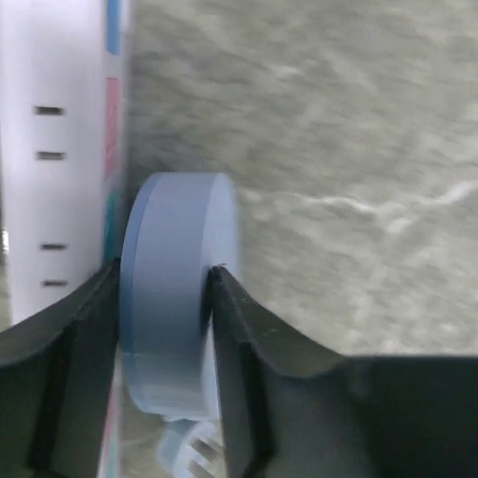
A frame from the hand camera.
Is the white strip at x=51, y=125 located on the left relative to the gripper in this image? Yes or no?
yes
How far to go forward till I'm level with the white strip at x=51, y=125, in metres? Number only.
0.017
